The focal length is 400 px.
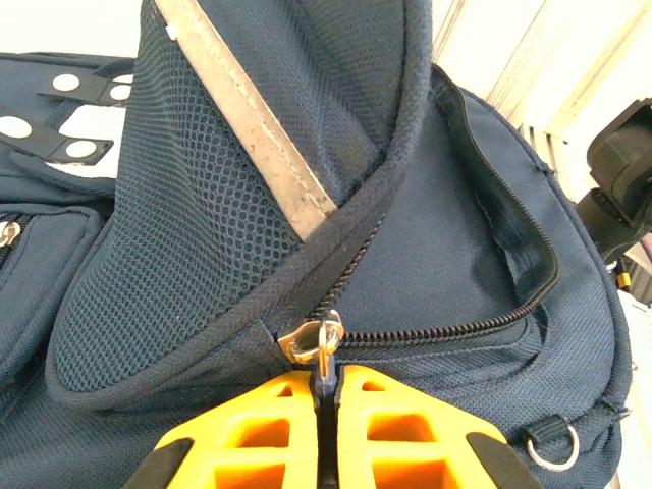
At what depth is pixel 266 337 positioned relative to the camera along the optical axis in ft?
0.286

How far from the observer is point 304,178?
8.5 centimetres

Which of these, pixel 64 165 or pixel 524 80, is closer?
pixel 64 165

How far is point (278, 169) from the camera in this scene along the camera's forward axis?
8.7 cm

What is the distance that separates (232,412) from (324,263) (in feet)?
0.109

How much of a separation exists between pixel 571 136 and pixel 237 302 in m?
0.727

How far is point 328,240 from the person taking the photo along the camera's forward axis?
8.2 cm

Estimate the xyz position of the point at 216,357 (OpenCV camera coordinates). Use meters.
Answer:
(-0.024, 0.026, 0.090)

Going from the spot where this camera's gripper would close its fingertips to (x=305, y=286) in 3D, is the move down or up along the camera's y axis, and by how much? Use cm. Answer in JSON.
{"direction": "up", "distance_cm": 2.5}

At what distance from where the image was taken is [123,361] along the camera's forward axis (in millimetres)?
97

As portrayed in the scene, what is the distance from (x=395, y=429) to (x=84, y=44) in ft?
1.784

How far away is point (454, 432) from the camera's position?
0.062m

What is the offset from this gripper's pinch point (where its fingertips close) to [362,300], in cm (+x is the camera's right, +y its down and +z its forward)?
(1.5, -1.2, 5.9)

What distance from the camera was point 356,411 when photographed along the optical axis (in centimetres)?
7.0

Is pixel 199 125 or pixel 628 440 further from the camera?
pixel 628 440

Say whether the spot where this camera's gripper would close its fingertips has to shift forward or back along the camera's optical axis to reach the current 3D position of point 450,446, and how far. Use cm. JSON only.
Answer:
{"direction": "back", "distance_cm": 3.5}

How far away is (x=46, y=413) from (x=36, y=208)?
100 millimetres

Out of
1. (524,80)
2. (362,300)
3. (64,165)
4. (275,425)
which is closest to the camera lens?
(275,425)

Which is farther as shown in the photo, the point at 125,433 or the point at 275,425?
the point at 125,433

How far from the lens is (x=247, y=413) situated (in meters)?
0.071

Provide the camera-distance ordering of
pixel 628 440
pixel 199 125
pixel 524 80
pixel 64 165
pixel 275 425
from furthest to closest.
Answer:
1. pixel 524 80
2. pixel 628 440
3. pixel 64 165
4. pixel 199 125
5. pixel 275 425

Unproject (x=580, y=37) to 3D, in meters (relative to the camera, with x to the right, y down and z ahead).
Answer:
(0.369, -0.293, 0.561)

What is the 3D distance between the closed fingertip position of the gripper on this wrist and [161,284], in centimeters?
4.8

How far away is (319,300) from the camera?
9.0 cm

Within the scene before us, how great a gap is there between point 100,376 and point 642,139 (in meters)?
0.401

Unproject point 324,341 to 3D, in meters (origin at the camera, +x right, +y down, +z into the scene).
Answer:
(0.001, 0.021, 0.082)

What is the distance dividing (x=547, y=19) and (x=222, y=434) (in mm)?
694
